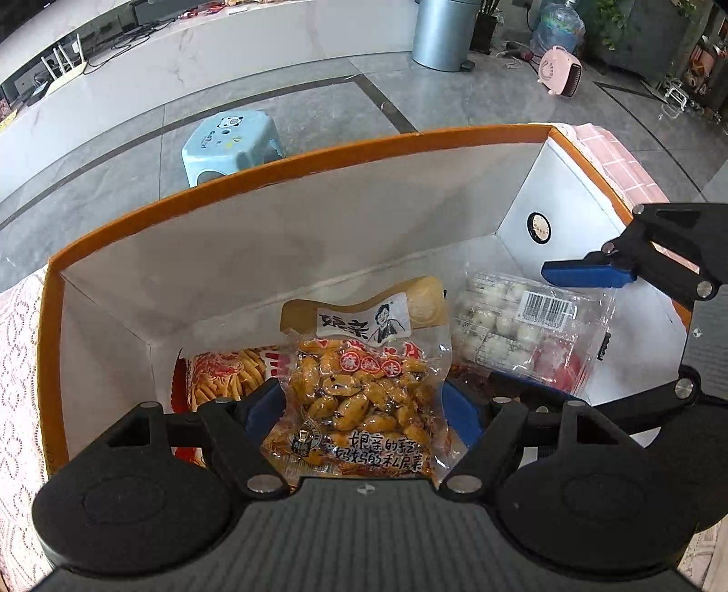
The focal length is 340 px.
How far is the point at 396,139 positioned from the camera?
14.7 centimetres

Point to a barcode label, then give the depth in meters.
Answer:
[546, 310], 0.166 meters

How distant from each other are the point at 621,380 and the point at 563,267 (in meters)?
0.09

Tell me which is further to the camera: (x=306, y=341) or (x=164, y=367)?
(x=164, y=367)

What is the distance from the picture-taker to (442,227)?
22.9 cm

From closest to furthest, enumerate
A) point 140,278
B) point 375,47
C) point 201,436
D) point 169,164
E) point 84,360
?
point 201,436 < point 84,360 < point 140,278 < point 169,164 < point 375,47

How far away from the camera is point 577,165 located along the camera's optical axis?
0.532ft

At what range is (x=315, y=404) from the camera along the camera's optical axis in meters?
0.13

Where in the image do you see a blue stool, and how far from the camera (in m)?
[232,137], 0.693 m

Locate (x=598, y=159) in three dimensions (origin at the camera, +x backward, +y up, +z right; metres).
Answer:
(-0.347, 0.195, 0.310)

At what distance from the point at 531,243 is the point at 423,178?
0.11m

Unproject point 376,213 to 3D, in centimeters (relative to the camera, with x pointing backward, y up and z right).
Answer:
(-18.9, 5.2, 0.5)

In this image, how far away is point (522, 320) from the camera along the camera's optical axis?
0.17 metres

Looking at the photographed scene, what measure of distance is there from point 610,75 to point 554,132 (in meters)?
2.80

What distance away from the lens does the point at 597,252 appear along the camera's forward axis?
0.14 metres

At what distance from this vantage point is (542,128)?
16.7cm

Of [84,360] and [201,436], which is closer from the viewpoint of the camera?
[201,436]

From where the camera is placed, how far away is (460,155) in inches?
6.67

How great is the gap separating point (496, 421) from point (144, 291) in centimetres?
18.3
